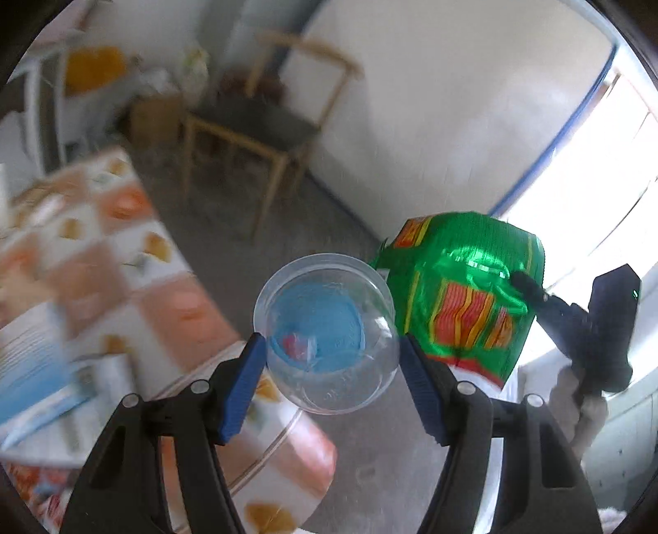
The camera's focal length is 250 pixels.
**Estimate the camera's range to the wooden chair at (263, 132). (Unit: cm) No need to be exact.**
Around 65cm.

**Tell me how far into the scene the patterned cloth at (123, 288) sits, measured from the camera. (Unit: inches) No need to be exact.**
I'd say 8in.

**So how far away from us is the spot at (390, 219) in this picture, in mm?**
The spot at (390, 219) sits about 1158mm away.

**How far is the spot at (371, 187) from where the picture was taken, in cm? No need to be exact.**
That's 115cm.

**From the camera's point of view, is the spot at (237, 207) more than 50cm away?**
yes

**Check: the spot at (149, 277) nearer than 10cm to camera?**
no

